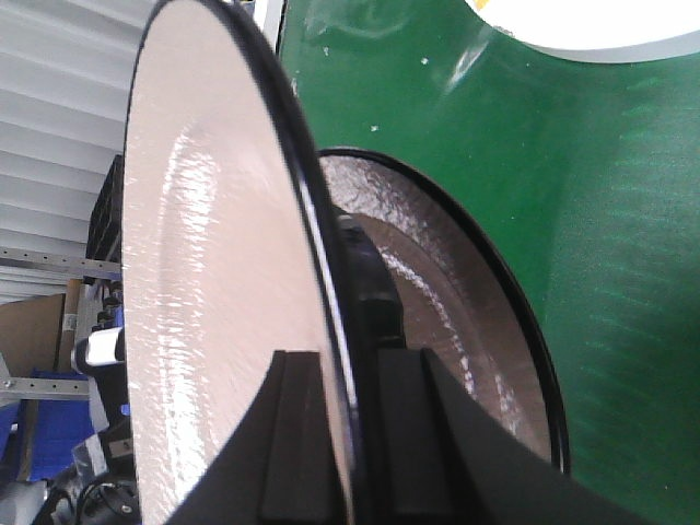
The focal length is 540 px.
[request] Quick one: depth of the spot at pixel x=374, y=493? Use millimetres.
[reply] 73
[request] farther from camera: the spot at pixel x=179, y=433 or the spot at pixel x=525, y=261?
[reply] spot at pixel x=525, y=261
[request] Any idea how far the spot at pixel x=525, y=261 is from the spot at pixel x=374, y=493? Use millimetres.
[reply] 357
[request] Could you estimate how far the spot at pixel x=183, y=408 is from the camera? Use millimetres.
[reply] 226
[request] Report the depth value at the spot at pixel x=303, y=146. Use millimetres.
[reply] 96
